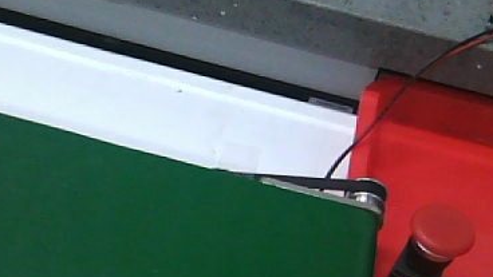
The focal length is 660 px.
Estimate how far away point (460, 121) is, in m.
0.533
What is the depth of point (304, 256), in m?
0.377
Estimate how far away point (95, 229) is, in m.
0.373
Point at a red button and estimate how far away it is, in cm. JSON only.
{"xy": [444, 232], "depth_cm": 38.8}
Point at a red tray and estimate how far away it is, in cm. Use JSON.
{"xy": [450, 146], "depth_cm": 54.2}
